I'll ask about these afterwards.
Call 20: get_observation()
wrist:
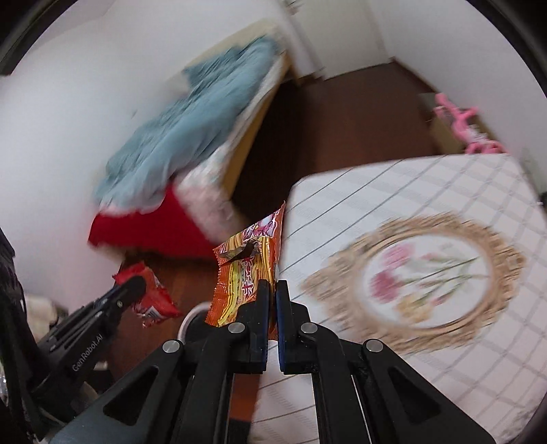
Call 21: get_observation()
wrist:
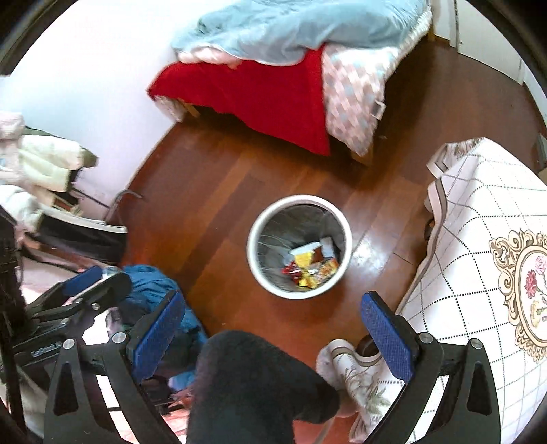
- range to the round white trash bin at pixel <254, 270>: 50.0 centimeters
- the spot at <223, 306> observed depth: 79.9 centimeters
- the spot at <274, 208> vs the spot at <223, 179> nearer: the spot at <274, 208>
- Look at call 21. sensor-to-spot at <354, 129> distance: 53.6 centimeters
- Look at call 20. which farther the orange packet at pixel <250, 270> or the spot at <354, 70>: the spot at <354, 70>
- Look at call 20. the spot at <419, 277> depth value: 24.4 centimeters
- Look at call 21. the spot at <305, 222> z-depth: 60.0 centimeters
